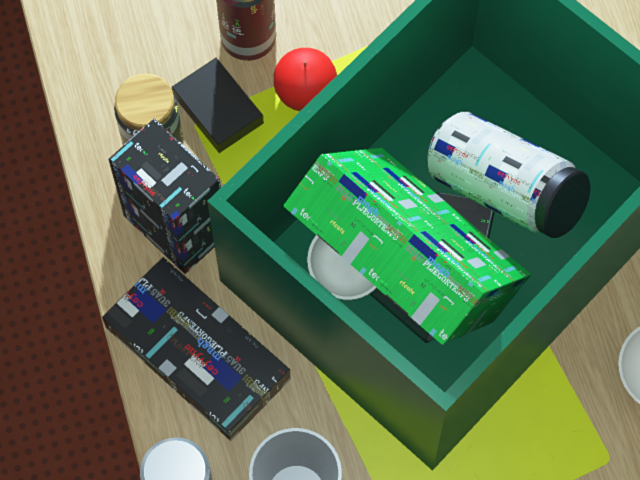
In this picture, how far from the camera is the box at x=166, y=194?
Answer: Around 5.9 feet
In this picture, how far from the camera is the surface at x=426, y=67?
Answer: Around 6.3 feet
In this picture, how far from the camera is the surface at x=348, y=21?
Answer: Around 6.7 feet
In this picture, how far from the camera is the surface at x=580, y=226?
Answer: Around 6.4 feet
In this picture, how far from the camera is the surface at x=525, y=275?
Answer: Around 5.8 feet
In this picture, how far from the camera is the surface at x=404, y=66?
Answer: Around 6.1 feet
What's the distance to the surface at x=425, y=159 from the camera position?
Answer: Around 6.4 feet
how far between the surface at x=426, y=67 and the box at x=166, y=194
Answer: Around 1.1 feet
